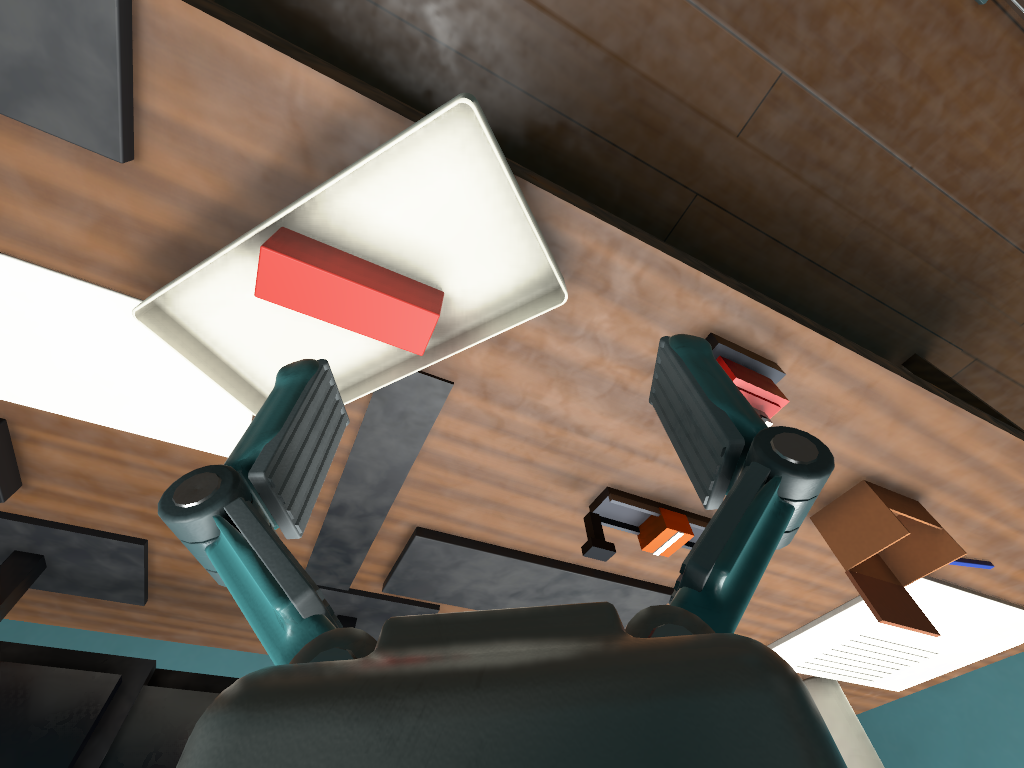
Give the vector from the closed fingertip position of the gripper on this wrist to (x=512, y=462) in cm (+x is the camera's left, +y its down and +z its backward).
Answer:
(-0.5, 10.8, -46.3)

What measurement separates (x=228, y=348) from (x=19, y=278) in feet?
0.59

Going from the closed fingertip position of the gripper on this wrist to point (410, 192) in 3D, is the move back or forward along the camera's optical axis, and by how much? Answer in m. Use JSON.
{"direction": "forward", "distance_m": 0.233}

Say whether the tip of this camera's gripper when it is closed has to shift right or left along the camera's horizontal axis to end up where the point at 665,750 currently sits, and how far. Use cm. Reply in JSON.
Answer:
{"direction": "right", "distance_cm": 2.0}

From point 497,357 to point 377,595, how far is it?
21.76 inches

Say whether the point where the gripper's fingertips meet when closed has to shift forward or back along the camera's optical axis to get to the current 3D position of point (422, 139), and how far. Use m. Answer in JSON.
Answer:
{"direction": "forward", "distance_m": 0.208}

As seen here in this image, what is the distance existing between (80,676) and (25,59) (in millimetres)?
689

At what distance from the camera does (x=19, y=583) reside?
0.63 m

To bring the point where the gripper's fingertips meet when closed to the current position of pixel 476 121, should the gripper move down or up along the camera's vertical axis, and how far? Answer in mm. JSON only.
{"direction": "up", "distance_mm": 199}

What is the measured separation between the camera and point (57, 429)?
20.93 inches

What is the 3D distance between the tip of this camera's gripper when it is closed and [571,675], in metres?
0.09

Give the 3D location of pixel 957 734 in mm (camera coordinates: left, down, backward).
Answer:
(-2271, 1786, -2253)

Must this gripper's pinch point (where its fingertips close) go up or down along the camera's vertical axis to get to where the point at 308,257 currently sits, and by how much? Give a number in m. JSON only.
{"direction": "up", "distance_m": 0.103}

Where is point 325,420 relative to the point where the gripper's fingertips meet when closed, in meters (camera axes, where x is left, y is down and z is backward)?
(0.048, 0.012, 0.011)

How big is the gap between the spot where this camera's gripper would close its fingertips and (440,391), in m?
0.39

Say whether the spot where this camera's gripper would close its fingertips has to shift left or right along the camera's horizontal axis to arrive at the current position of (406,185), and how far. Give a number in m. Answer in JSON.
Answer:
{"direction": "left", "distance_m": 0.083}

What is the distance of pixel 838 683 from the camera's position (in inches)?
44.38

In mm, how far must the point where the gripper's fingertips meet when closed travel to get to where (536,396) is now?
396

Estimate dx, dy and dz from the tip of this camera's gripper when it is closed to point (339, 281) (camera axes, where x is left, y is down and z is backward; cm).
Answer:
(13.9, -8.4, -23.2)

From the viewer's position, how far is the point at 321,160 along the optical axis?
367 mm
